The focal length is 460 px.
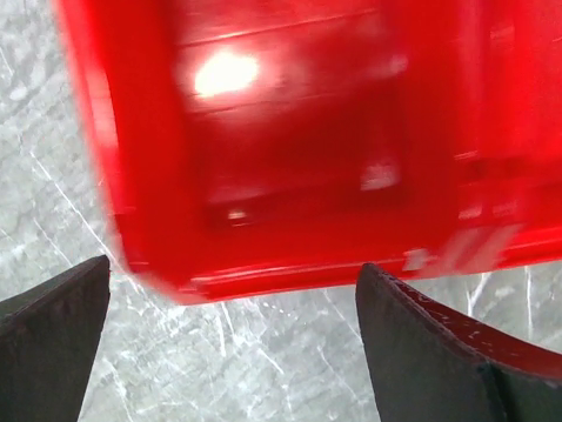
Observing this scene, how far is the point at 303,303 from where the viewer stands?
0.241 meters

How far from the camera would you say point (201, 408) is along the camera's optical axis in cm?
26.2

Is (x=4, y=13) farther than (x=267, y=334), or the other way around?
(x=267, y=334)

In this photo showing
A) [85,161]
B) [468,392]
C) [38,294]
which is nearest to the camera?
[468,392]

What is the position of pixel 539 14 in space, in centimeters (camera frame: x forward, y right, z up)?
(19.6, 10.6, 8.1)

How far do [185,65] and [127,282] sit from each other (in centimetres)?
11.6

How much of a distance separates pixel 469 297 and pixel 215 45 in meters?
0.175

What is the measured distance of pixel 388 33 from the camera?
201 mm

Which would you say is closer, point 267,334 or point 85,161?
point 85,161

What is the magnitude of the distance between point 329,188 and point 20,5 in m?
0.165

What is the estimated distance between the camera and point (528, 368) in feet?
0.232

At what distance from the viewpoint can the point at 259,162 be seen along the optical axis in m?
0.216

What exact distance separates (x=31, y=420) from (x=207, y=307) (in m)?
0.150

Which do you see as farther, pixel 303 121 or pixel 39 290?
pixel 303 121

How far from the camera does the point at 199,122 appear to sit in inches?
8.37

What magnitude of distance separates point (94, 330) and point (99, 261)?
0.021 meters

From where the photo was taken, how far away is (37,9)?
0.202 metres

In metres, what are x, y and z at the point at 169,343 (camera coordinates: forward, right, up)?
(0.250, -0.062, -0.074)

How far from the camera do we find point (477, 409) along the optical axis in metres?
0.072

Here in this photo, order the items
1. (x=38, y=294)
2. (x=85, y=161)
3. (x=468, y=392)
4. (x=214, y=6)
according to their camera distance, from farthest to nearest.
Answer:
(x=85, y=161), (x=214, y=6), (x=38, y=294), (x=468, y=392)

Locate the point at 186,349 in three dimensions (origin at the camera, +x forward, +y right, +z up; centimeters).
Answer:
(25.1, -5.3, -7.7)

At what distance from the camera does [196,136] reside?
0.214m
